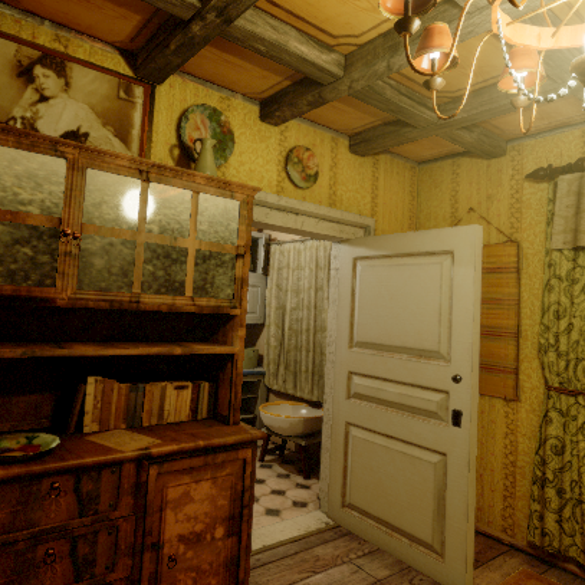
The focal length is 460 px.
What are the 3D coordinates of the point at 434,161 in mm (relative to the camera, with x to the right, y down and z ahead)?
(1221, -1139, 3971)

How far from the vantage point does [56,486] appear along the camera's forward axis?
5.65 ft

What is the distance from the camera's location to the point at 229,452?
218 cm

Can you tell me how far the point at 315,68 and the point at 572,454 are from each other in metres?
2.77

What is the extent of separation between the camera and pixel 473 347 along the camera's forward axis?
2.70 metres

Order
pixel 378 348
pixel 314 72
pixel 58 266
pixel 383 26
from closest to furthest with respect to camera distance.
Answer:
pixel 58 266, pixel 383 26, pixel 314 72, pixel 378 348

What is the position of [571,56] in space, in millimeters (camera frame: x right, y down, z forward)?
(1295, -1104, 2149)

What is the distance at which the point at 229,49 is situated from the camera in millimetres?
2388

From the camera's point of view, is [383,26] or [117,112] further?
[117,112]

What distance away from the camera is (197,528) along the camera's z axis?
2.10 m

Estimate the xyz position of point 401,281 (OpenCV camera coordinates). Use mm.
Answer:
(726, -86, 3109)

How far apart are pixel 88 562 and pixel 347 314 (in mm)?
2248

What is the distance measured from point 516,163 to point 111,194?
290cm

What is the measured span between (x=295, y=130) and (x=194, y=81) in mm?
797

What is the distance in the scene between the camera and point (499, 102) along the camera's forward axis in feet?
8.64

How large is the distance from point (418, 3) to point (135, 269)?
148cm

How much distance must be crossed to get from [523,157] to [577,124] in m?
0.37

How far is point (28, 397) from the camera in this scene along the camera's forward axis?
2079 millimetres

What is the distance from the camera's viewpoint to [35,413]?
2.10 m

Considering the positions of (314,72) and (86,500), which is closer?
(86,500)

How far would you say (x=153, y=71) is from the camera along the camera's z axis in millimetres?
2404

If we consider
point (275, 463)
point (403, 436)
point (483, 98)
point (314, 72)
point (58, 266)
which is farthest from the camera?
point (275, 463)

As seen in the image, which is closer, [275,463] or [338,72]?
[338,72]
